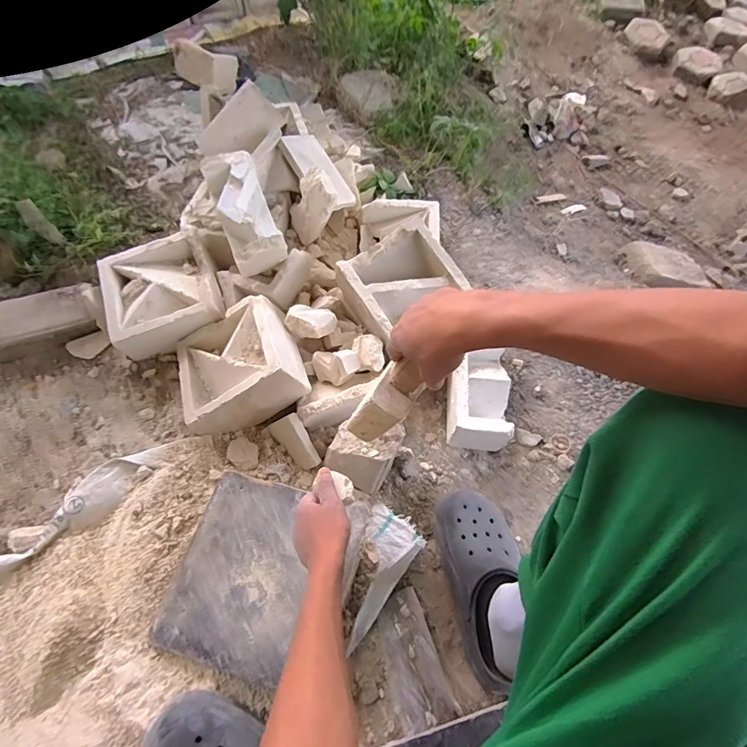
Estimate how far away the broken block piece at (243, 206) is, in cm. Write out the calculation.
Edge pixels: (222, 153), (266, 271)
Physical size ≈ 24.7 cm
Size in pixels = √((266 - 222)² + (271 - 153)²) = 126 px
Focal length ≈ 410 px
Distance = focal length × physical size / size in pixels = 410 × 24.7 / 126 = 80.4 cm
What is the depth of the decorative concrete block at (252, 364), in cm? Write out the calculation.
Edge pixels: (181, 401), (298, 348)
Physical size ≈ 23.9 cm
Size in pixels = √((298 - 181)² + (401 - 348)²) = 128 px
Distance = focal length × physical size / size in pixels = 410 × 23.9 / 128 = 76.6 cm
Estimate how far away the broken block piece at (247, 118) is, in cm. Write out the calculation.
Edge pixels: (204, 156), (265, 97)
Physical size ≈ 19.1 cm
Size in pixels = √((265 - 204)² + (156 - 97)²) = 85 px
Distance = focal length × physical size / size in pixels = 410 × 19.1 / 85 = 92.1 cm
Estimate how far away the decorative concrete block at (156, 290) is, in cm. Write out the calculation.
Edge pixels: (104, 315), (216, 276)
Physical size ≈ 23.7 cm
Size in pixels = √((216 - 104)² + (315 - 276)²) = 119 px
Distance = focal length × physical size / size in pixels = 410 × 23.7 / 119 = 81.7 cm
